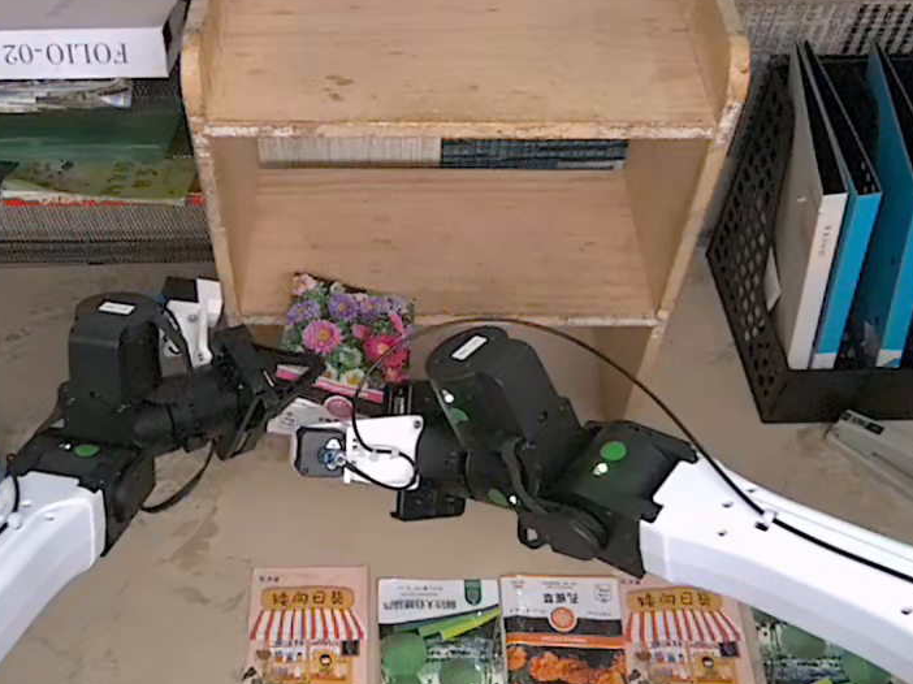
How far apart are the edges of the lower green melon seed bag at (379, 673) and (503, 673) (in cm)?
11.3
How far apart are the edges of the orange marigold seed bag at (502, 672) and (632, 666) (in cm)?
11.8
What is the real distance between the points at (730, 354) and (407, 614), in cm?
48.9
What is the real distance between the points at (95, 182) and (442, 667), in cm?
58.7
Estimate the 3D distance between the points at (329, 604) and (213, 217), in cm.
38.6
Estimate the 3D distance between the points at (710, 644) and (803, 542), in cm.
43.6
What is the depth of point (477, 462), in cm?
65.0
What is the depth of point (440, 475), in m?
0.677
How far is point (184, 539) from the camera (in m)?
0.988
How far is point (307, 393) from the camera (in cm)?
81.1
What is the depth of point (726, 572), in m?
0.529
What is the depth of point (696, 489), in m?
0.560
